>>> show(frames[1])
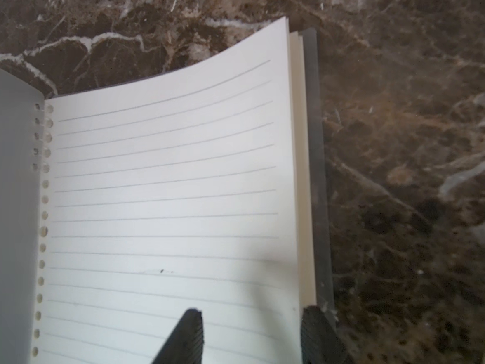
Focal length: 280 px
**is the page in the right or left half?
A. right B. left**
B.

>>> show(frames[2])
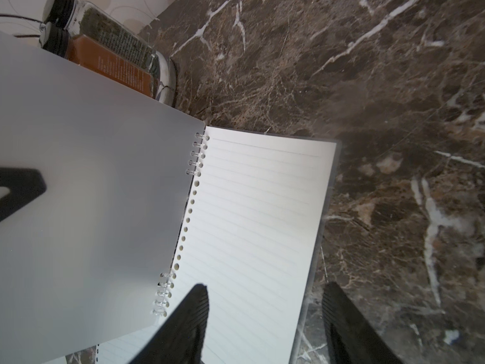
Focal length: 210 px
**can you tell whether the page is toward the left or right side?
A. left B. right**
A.

